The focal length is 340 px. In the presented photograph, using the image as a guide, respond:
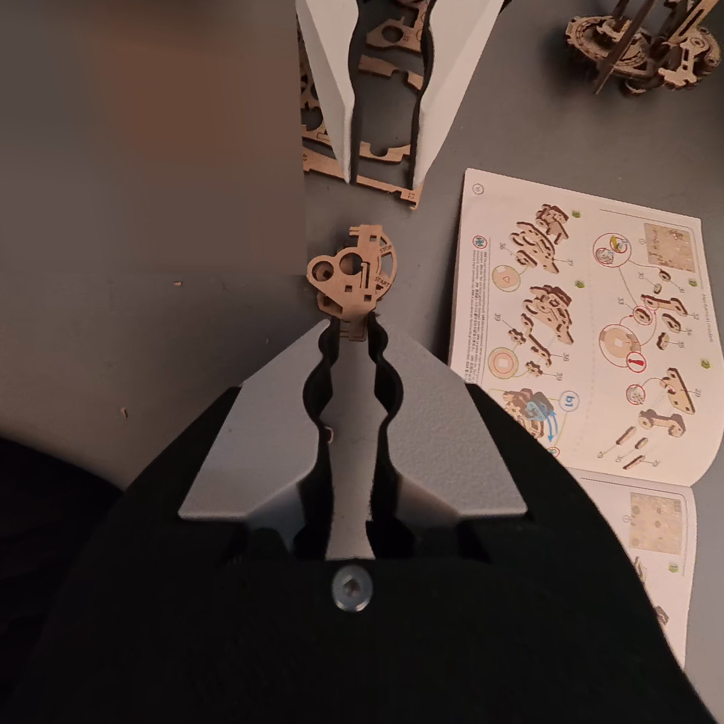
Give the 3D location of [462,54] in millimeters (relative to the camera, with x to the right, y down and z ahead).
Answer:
(33, -102, 110)

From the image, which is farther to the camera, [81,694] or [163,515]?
[163,515]

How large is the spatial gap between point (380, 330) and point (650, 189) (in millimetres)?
198

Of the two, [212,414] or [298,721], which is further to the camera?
[212,414]

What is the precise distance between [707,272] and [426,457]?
22.2 cm

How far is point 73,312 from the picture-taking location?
0.524 ft

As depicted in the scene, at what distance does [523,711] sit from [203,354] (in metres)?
0.16

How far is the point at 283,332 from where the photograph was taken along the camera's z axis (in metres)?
0.17

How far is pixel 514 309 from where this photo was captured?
0.557 ft

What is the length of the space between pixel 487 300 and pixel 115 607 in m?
0.17

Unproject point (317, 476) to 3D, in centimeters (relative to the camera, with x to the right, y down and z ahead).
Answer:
(-1.0, 2.4, 7.3)

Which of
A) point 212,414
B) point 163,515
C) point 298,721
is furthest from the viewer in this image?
point 212,414

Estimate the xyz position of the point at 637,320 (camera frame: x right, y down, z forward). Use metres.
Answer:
(0.141, -0.022, 0.177)

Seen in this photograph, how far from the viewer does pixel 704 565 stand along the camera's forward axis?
18.2 cm

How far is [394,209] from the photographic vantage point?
0.590 ft

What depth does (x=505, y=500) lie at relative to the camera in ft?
0.22

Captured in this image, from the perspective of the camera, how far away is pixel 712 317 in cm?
18.3

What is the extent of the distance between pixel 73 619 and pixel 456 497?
64 mm

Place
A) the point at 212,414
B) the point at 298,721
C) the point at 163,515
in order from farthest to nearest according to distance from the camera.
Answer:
the point at 212,414, the point at 163,515, the point at 298,721

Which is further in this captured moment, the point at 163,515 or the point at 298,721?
the point at 163,515

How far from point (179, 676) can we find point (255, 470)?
3.3 centimetres

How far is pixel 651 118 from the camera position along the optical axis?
20.0 cm

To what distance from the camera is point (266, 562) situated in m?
0.06
